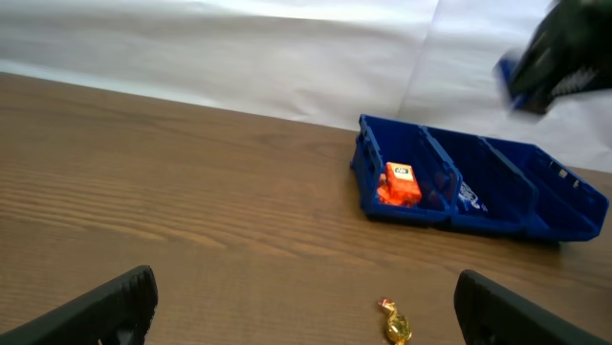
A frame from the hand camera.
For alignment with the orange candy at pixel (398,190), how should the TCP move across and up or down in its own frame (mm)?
The alignment correction needed for the orange candy at pixel (398,190) in the gripper frame is 106 millimeters right and 118 millimeters down.
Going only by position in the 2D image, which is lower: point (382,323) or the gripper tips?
Point (382,323) is lower in the 2D image.
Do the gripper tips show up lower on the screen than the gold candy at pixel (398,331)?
No.
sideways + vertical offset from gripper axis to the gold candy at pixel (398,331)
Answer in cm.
Aligning the claw with the gold candy at pixel (398,331) in the tool frame takes 7.6 centimeters right and 16.0 centimeters down.
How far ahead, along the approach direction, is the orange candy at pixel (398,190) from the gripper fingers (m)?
About 0.274 meters along the axis.
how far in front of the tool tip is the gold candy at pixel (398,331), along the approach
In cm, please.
Roughly 10.7 centimeters.
